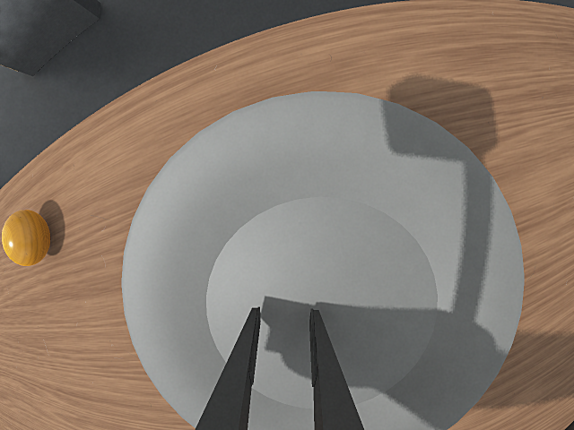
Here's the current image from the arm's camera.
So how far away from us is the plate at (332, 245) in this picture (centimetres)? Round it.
13cm
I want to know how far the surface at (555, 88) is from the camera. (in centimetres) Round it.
11cm
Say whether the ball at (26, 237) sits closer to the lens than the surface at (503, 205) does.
no
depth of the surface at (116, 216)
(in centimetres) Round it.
15cm
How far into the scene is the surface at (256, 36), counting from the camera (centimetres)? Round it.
14cm
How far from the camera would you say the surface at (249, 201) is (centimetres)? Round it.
13cm
